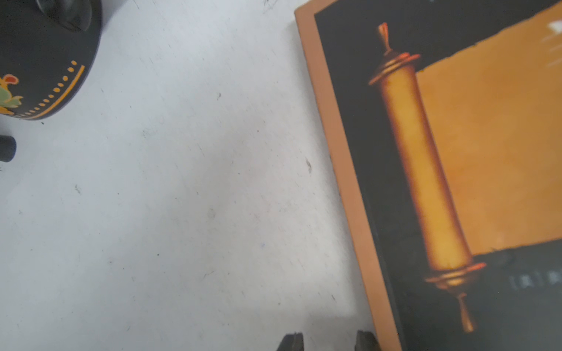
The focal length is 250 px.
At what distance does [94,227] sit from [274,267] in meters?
0.12

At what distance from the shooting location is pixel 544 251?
6.6cm

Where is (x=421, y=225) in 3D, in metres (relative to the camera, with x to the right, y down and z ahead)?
(0.048, 0.016, 0.080)

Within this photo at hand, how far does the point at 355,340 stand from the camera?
0.312 feet

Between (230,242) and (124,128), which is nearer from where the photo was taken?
(230,242)

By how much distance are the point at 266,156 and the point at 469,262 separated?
3.55 inches

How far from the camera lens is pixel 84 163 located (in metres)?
0.17

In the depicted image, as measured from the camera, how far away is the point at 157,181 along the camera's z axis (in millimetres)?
147

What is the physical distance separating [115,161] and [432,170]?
171 millimetres

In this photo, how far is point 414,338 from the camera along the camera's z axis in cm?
7.6

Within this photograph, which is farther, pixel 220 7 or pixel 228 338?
pixel 220 7

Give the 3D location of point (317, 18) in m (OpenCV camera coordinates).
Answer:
(0.016, -0.062, 0.108)

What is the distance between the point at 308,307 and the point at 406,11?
11.8cm

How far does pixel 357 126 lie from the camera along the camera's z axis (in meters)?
0.09

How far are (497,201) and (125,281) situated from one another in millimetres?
180

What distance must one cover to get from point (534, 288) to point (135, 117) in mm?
197

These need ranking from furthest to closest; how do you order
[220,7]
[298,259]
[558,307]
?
[220,7]
[298,259]
[558,307]

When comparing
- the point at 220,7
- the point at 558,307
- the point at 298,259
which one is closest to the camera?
the point at 558,307

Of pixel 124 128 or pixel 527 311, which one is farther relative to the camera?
pixel 124 128

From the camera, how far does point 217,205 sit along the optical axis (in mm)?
130

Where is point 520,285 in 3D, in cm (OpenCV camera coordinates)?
(7.3, 3.1, 6.7)

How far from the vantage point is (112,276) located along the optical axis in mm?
149

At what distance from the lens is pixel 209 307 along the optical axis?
12.4 cm
